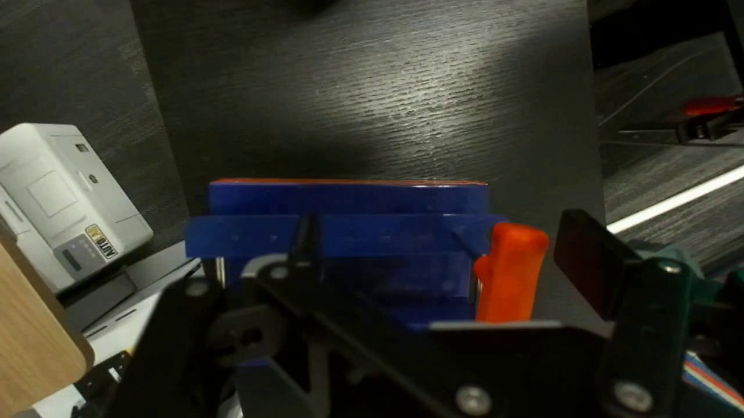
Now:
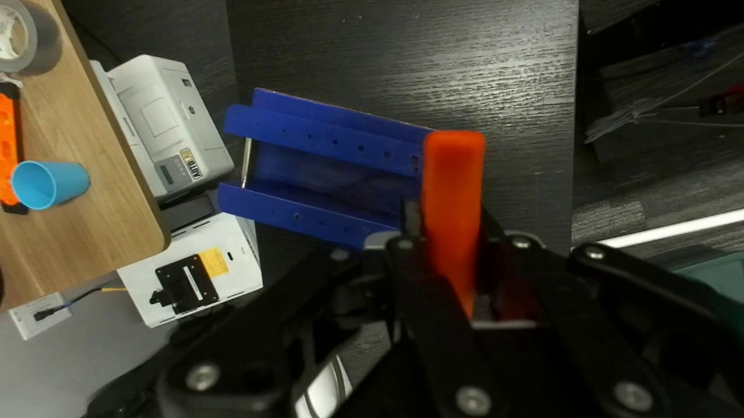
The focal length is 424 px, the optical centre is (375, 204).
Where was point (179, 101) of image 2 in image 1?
[76, 171]
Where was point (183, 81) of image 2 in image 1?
[78, 146]
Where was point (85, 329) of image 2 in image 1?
out of view
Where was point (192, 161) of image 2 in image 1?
[102, 239]
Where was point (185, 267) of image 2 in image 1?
[110, 369]
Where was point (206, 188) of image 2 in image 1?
[122, 264]
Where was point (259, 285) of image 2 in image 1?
hidden
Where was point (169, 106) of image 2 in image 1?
[64, 179]
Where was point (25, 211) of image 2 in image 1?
out of view
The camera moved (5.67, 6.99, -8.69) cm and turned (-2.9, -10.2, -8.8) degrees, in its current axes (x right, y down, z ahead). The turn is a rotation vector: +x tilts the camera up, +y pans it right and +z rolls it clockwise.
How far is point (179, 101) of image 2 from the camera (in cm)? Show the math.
Match in image 1: (76, 171)
Lens distortion: small
Corrected for the turn = (76, 171) rotated by (2.9, 10.2, 8.8) degrees = (184, 118)
Disparity in y = 118 - 101 = 17 px
Pixels from centre = 118 - 204 = -86 px
Depth = (focal length · move down - pixels from centre · move ahead) / disparity = (424 · 6.99 - (-86) · (-8.69)) / 17 = (2963.76 - 747.34) / 17 = 2216.42 / 17 = 130.4 cm
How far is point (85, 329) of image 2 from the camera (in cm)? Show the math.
Match in image 1: out of view, so can't triangulate
Estimated depth ≈ 116.1 cm
